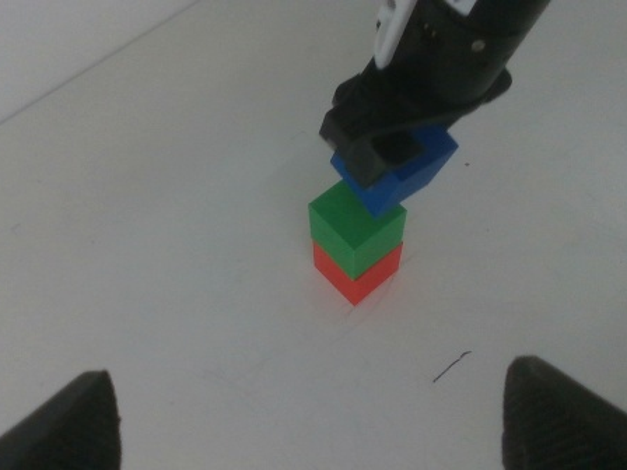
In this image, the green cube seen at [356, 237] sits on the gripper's right.
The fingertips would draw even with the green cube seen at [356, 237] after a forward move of 29.6 cm.
